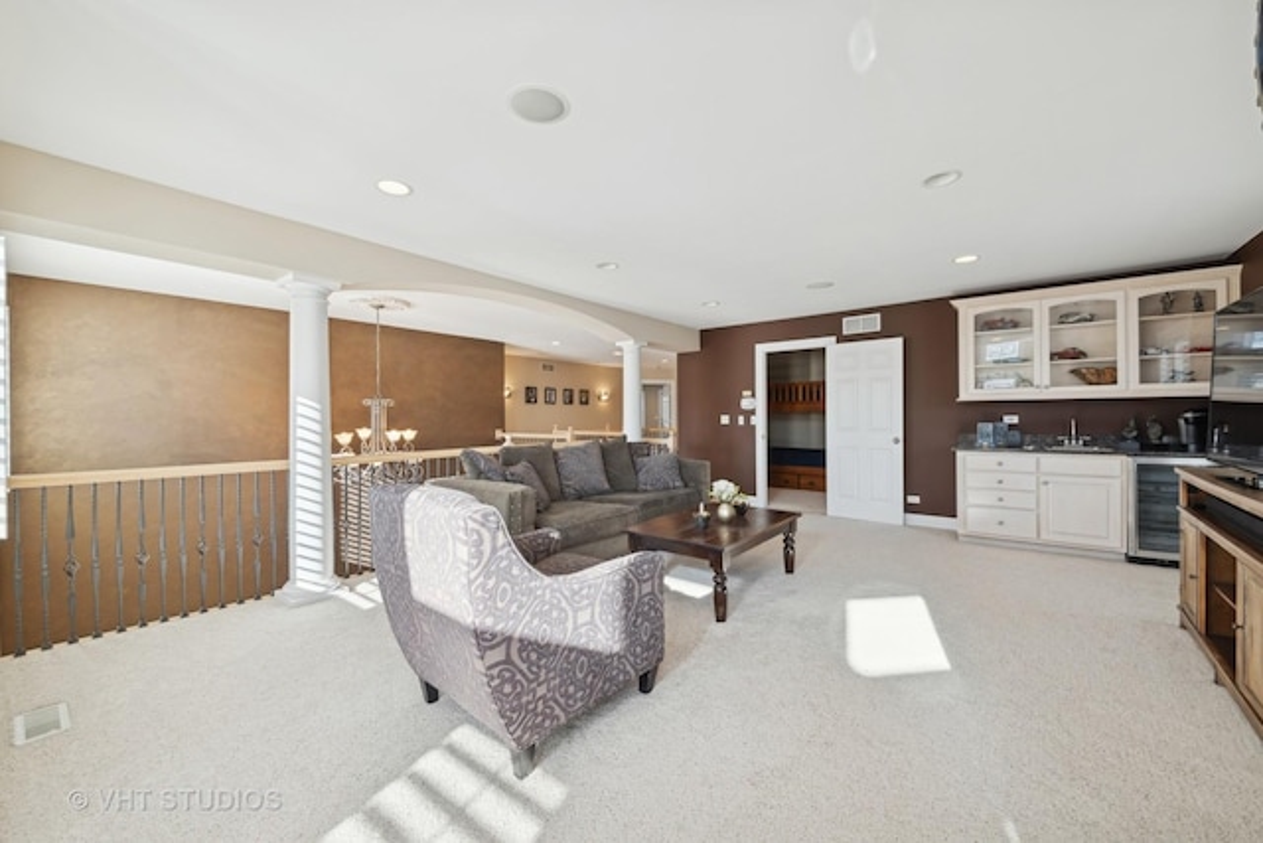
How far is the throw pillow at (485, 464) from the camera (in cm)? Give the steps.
Opposite edges: (461, 465), (504, 469)
Actual size ≈ 34.9 cm
Size in the image = √((504 - 461)² + (469 - 465)²) = 43 px
Focal length ≈ 490 px
Distance = focal length · actual size / size in the image = 490 · 34.9 / 43 = 397.7 cm
